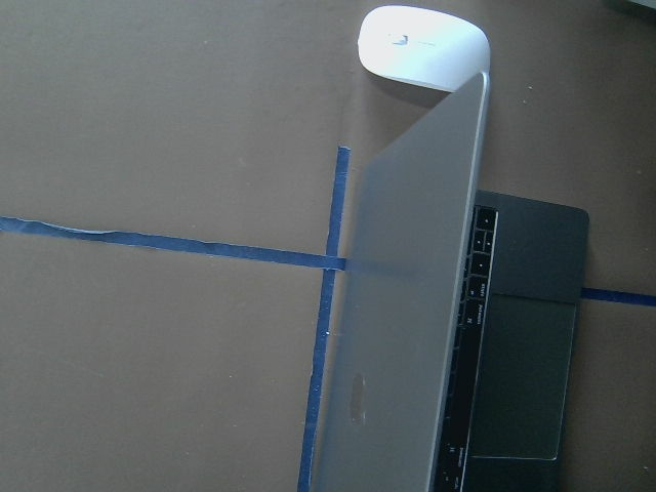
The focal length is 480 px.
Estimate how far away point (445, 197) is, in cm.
19.1
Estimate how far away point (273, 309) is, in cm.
36.1
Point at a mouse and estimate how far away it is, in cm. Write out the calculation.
Location: (413, 45)
Endpoints: (360, 33), (489, 62)
Size in pixels = sqrt((489 - 360)^2 + (62 - 33)^2) = 132 px
Physical size: about 11.0 cm
Depth = focal length * physical size / size in pixels = 480 * 11.0 / 132 = 40.0 cm
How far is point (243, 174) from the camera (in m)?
0.356
